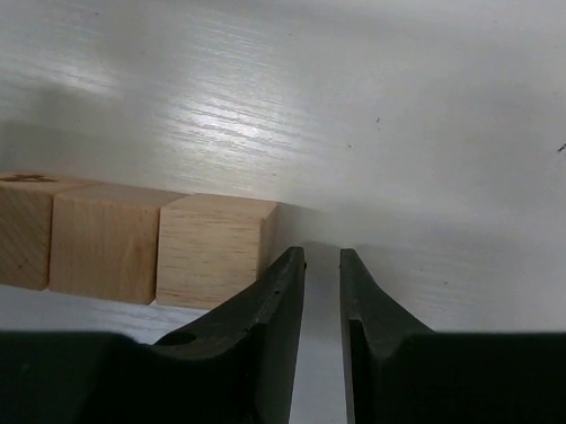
Q: gripper close to the light-tan block at (8, 204): should it move right or left to line up?
A: Left.
Q: Should the robot shift its gripper right or left to close the space between the gripper and the brown block at (104, 222)?
A: Left.
